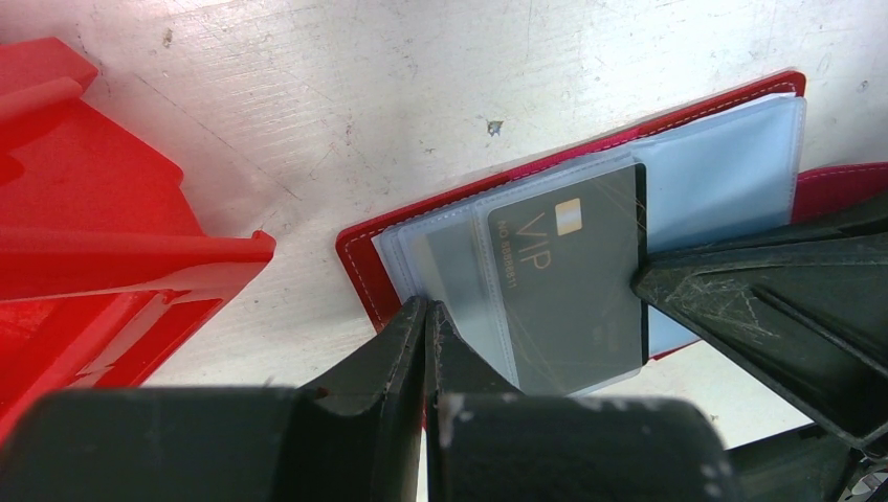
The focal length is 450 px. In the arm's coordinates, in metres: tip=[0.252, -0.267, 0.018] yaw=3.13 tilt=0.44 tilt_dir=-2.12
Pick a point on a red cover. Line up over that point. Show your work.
Red cover: at (361, 280)
Spot straight below the gripper: (420, 290)
Offset right in the picture: about -0.020 m
Offset up in the picture: about 0.008 m
Picture right, in the arm's axes = (cos(yaw), sin(yaw)) = (cos(3.13), sin(3.13)) = (-1.000, 0.012)
Picture up, in the arm's axes = (-sin(yaw), cos(yaw)) = (-0.012, -1.000)
Move = offset right * picture right + offset up * picture up = -0.020 * (-1.000, 0.012) + 0.008 * (-0.012, -1.000) = (0.020, -0.008) m
Goal = tip + move = (0.252, -0.267) + (0.020, -0.008) = (0.272, -0.275) m
Distance to move = sqrt(0.020^2 + (-0.008)^2) = 0.022 m
Already lined up (within 0.02 m)? 0.022 >= 0.02, so no
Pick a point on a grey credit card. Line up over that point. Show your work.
Grey credit card: at (571, 288)
Spot straight below the gripper: (420, 290)
Offset right in the picture: about 0.052 m
Offset up in the picture: about 0.000 m
Picture right, in the arm's axes = (cos(yaw), sin(yaw)) = (cos(3.13), sin(3.13)) = (-1.000, 0.012)
Picture up, in the arm's axes = (-sin(yaw), cos(yaw)) = (-0.012, -1.000)
Move = offset right * picture right + offset up * picture up = 0.052 * (-1.000, 0.012) + 0.000 * (-0.012, -1.000) = (-0.052, 0.001) m
Goal = tip + move = (0.252, -0.267) + (-0.052, 0.001) = (0.200, -0.266) m
Distance to move = sqrt((-0.052)^2 + 0.001^2) = 0.052 m
Already lined up (within 0.02 m)? 0.052 >= 0.02, so no
